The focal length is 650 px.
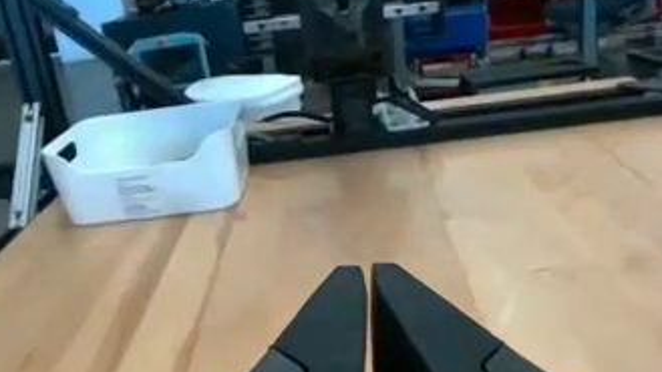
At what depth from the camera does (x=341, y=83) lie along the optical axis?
2.434 ft

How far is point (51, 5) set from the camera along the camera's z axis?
2.291 feet

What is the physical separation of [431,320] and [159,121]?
0.681 metres

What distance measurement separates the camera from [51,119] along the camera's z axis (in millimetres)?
741

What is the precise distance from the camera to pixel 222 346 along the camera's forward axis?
16.78 inches

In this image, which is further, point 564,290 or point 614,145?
point 614,145

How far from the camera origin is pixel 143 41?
2.687 metres

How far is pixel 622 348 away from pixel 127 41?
2671mm

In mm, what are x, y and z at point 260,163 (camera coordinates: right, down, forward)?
(-85, -27, 776)

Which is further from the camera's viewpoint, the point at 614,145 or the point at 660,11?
the point at 660,11

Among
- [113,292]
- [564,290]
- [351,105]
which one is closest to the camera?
[564,290]

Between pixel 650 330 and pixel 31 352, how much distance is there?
15.80 inches

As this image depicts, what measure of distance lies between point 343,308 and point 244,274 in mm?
439

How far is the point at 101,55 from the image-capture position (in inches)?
28.35

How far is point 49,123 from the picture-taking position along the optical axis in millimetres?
741

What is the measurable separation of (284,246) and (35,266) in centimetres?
22.9

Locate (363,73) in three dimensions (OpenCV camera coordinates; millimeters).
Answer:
(35, -126, 733)

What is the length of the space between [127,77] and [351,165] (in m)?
0.275

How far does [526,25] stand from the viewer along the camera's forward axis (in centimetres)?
390.4

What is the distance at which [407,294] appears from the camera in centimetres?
9.2

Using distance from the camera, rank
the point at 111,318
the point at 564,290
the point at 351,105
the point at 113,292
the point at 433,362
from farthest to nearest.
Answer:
the point at 351,105 → the point at 113,292 → the point at 111,318 → the point at 564,290 → the point at 433,362

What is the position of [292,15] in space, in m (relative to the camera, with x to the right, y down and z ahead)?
(-0.035, -0.153, 0.580)

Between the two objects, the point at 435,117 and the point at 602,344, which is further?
the point at 435,117
